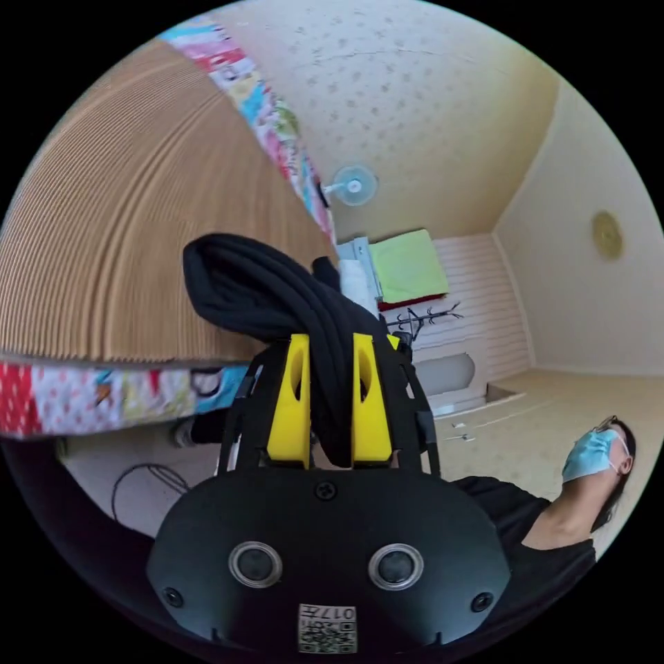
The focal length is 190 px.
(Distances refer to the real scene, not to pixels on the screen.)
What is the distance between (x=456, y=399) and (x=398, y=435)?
2138 millimetres

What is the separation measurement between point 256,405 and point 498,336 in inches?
96.54

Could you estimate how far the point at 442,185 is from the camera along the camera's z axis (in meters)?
1.18

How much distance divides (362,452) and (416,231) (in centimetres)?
222.7

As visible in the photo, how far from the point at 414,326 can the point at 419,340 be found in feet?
0.51

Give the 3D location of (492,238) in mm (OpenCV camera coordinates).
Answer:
(1927, -1225, 1738)

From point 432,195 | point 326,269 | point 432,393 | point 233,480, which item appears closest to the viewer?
point 233,480

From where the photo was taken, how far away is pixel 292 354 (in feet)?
0.33

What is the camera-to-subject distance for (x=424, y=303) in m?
1.89

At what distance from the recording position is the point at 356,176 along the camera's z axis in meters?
0.95

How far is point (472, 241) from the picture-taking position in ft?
5.94

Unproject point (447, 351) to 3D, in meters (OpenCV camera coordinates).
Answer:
(1.124, 0.122, 1.773)

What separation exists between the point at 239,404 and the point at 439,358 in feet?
6.65

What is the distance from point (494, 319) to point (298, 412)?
7.984 ft

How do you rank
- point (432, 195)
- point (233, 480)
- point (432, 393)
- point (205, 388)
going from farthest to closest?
point (432, 393)
point (432, 195)
point (205, 388)
point (233, 480)

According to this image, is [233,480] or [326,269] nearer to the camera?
[233,480]

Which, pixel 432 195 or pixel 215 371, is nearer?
pixel 215 371

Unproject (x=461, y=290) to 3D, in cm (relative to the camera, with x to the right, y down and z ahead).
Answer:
(136.7, -52.1, 182.9)

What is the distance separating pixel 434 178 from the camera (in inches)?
43.97

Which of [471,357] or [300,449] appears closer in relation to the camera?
[300,449]

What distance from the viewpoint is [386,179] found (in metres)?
1.15

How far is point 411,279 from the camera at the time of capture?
1775 millimetres

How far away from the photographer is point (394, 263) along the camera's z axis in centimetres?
181.9
